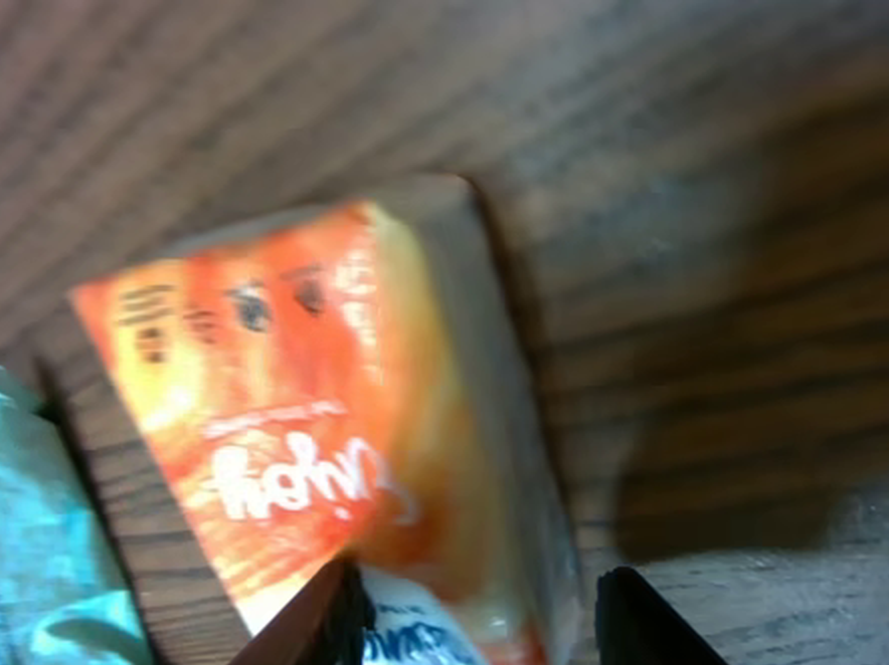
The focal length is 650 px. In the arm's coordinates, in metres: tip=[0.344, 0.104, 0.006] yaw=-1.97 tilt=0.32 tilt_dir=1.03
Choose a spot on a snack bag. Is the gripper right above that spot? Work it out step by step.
Snack bag: pixel (332, 412)
Where the gripper would land: (498, 598)
Gap right in the picture ≈ -0.018 m
Gap up in the picture ≈ 0.032 m
Picture right, in the arm's axes = (cos(yaw), sin(yaw)) = (cos(-1.97), sin(-1.97)) = (-0.389, -0.921)
Picture up, in the arm's axes = (-sin(yaw), cos(yaw)) = (0.921, -0.389)
Move = gap right × picture right + gap up × picture up = -0.018 × (-0.389, -0.921) + 0.032 × (0.921, -0.389) = (0.036, 0.004) m
New position = tip + move = (0.344, 0.104) + (0.036, 0.004) = (0.380, 0.108) m
Length of the move = √(0.036² + 0.004²) = 0.036 m
Lined up (within 0.02 m)? 0.036 ≥ 0.02, so no
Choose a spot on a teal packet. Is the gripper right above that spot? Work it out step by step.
Teal packet: pixel (3, 629)
Where the gripper would land: (498, 598)
Gap right in the picture ≈ -0.104 m
Gap up in the picture ≈ -0.033 m
Picture right, in the arm's axes = (cos(yaw), sin(yaw)) = (cos(-1.97), sin(-1.97)) = (-0.389, -0.921)
Picture up, in the arm's axes = (-sin(yaw), cos(yaw)) = (0.921, -0.389)
Move = gap right × picture right + gap up × picture up = -0.104 × (-0.389, -0.921) + (-0.033) × (0.921, -0.389) = (0.010, 0.109) m
New position = tip + move = (0.344, 0.104) + (0.010, 0.109) = (0.354, 0.213) m
Length of the move = √(0.010² + 0.109²) = 0.109 m
Lined up (within 0.02 m)? 0.109 ≥ 0.02, so no
